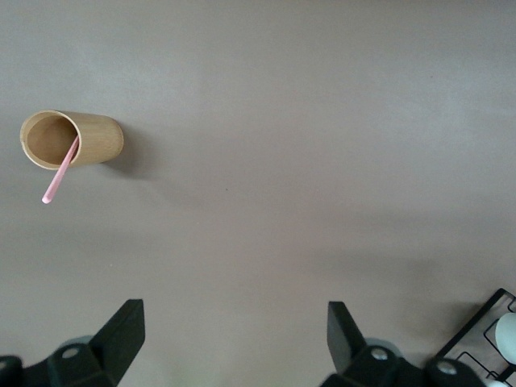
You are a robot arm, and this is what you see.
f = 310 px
Q: Forward gap along the gripper's axis between gripper tips and the tan cup located at (49,132)? In centimeters, please. A rough figure will do. Just the number.
A: 31
Q: Forward gap along the gripper's axis between gripper tips and the pink chopstick located at (52,189)? In centimeters, please. A rough figure will do. Just the number.
A: 21
Q: What's the planar correction from the current tool axis to the pink chopstick located at (52,189)? In centimeters, please. A rough figure will do. Just the number. Positive means right and up.
A: [-23, +4]
